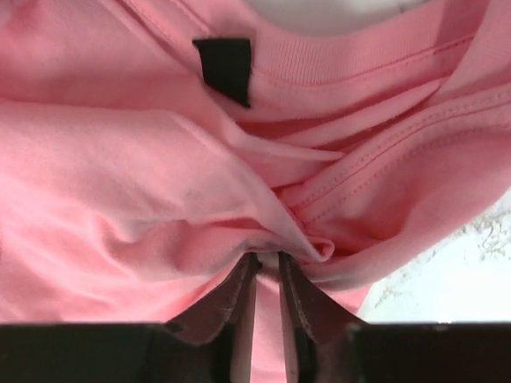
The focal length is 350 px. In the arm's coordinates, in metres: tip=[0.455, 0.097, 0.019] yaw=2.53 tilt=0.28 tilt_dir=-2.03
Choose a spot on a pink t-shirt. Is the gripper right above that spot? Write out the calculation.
Pink t-shirt: at (136, 181)
Where the gripper would land: (266, 260)
Gap right in the picture ≈ -0.044 m
Gap up in the picture ≈ 0.042 m
Picture right, in the arm's axes = (cos(yaw), sin(yaw)) = (cos(2.53), sin(2.53)) = (-0.819, 0.574)
Picture up, in the arm's axes = (-sin(yaw), cos(yaw)) = (-0.574, -0.819)
Move = gap right × picture right + gap up × picture up = -0.044 × (-0.819, 0.574) + 0.042 × (-0.574, -0.819) = (0.012, -0.060) m
Target = tip + move = (0.455, 0.097) + (0.012, -0.060) = (0.467, 0.037) m
Length of the move = √(0.012² + (-0.060)²) = 0.061 m
Lined up (within 0.02 m)? 0.061 ≥ 0.02, so no
